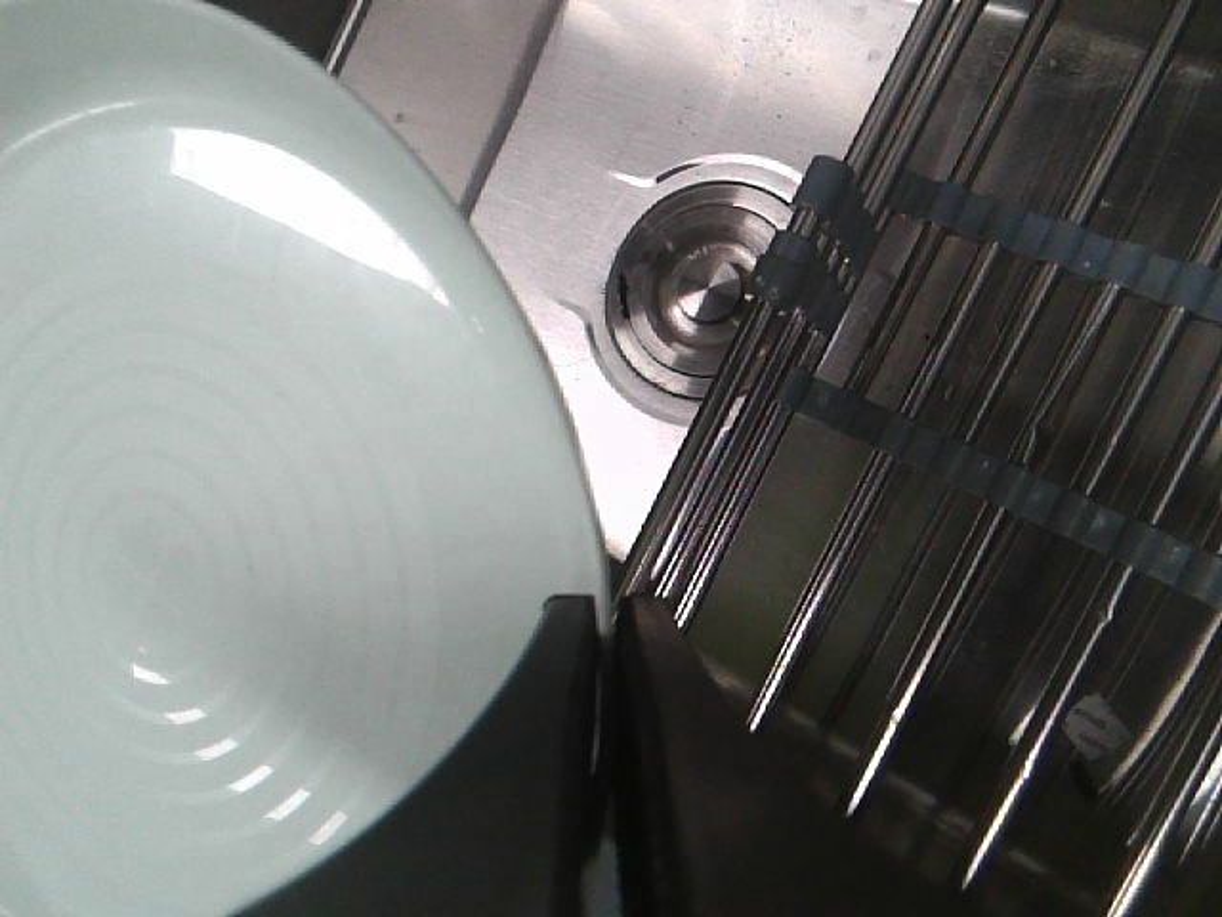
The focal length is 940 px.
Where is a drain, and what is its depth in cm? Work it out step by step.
Position in the image: (684, 262)
Endpoints: (629, 396), (726, 182)
Apparent size = √((726 - 629)² + (396 - 182)²) = 235 px
True size ≈ 12.1 cm
Depth = focal length · true size / apparent size = 940 · 12.1 / 235 = 48.4 cm
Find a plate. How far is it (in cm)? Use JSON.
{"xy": [294, 501], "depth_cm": 14.1}
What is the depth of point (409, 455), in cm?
13.4
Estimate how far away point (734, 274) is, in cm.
48.3
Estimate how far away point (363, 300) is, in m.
0.135
